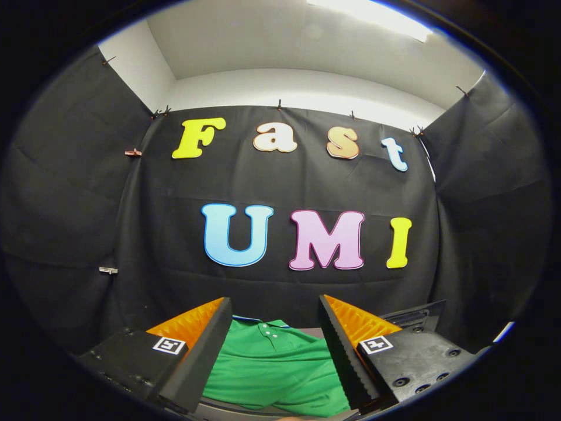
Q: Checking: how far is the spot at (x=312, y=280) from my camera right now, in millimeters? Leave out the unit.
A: 781
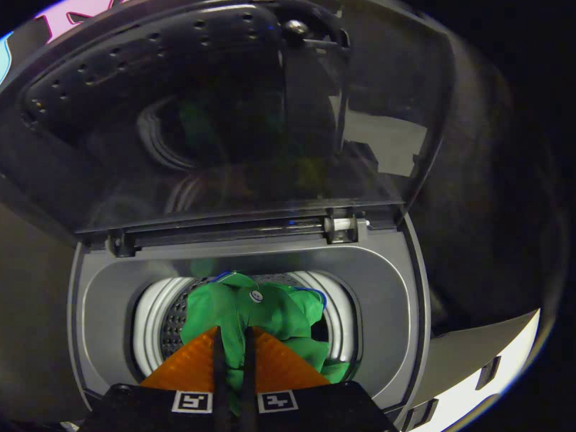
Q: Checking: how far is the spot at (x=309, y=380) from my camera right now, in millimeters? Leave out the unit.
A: 74
